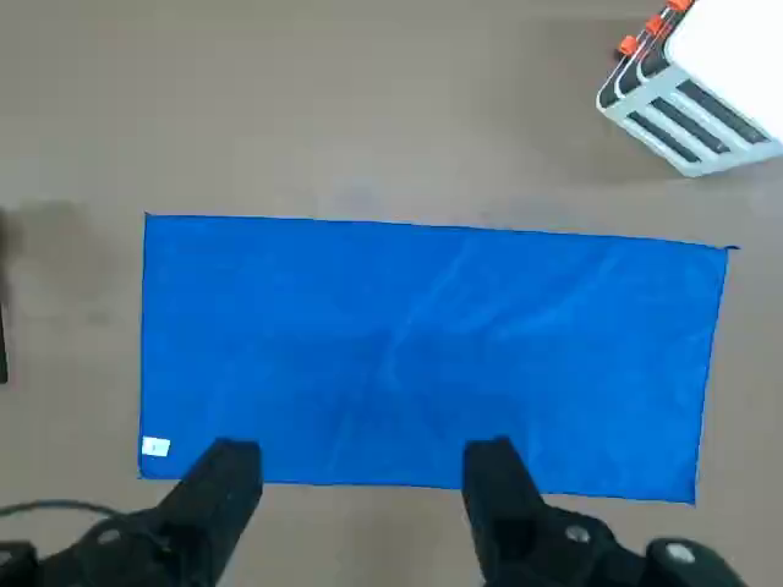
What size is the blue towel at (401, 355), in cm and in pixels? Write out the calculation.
True size ≈ 73.6 cm
Edges: (142, 344), (707, 370)
Size in pixels = √((707 - 142)² + (370 - 344)²) = 566 px
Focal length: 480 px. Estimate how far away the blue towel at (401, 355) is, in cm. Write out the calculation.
Depth = focal length × true size / size in pixels = 480 × 73.6 / 566 = 62.4 cm
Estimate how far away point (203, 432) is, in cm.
61.1
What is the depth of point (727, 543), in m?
0.639
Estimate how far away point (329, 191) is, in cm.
59.3
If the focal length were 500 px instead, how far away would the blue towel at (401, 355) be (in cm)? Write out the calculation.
Depth = focal length × true size / size in pixels = 500 × 73.6 / 566 = 65.0 cm
